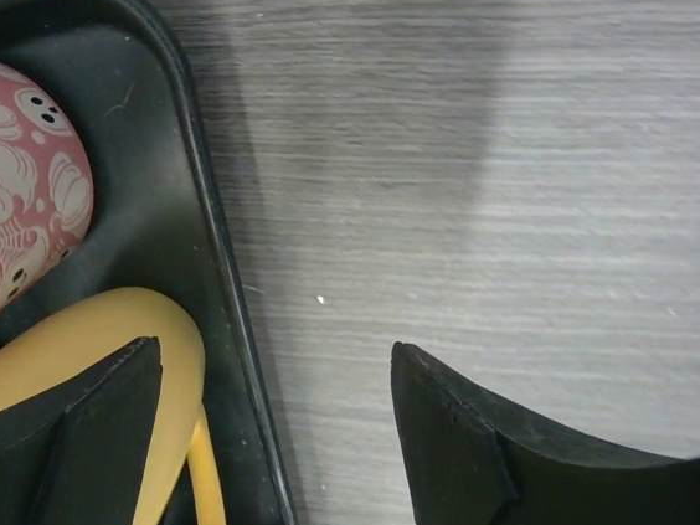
Is the yellow cup @ column 127, row 313 rightward of where the gripper currently is? (Y/N) N.
What's the approach distance from the fingertips to the yellow cup @ column 127, row 313 in millimeters? Leave out the unit. 41
